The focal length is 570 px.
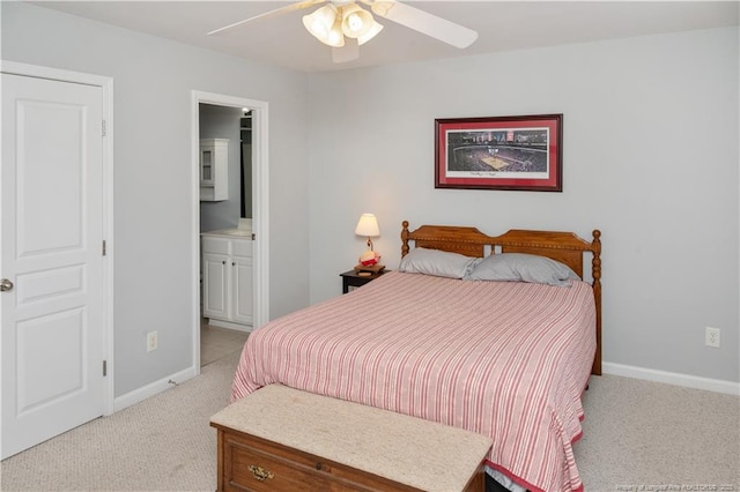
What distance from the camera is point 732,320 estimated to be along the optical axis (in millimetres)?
3711

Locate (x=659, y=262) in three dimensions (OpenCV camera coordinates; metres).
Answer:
(1.97, 0.11, 3.90)

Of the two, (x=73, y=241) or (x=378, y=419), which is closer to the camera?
(x=378, y=419)

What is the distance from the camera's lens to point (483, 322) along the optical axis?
3010 mm

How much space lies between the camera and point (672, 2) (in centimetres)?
306

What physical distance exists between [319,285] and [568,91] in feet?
8.87

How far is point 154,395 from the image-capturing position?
3.78 metres

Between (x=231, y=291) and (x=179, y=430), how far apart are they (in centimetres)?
204

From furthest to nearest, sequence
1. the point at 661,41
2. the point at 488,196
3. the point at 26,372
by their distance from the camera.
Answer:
the point at 488,196
the point at 661,41
the point at 26,372

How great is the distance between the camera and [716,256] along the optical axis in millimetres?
3725

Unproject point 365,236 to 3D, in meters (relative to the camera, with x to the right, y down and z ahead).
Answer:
(-0.04, -0.09, 4.98)

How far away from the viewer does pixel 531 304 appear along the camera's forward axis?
3.41m

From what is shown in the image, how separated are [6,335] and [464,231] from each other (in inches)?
122

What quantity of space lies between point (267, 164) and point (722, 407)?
3648mm

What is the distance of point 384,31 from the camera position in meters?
3.64

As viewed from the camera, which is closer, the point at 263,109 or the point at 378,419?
the point at 378,419

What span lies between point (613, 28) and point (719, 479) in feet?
8.62

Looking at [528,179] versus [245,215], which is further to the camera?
[245,215]

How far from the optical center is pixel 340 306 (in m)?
3.32

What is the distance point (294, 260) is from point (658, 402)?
3064mm

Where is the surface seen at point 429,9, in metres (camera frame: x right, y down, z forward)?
(0.32, -1.27, 3.08)

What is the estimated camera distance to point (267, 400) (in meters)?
2.56

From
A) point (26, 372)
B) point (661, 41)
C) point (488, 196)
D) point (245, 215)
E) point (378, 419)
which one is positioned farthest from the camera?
point (245, 215)
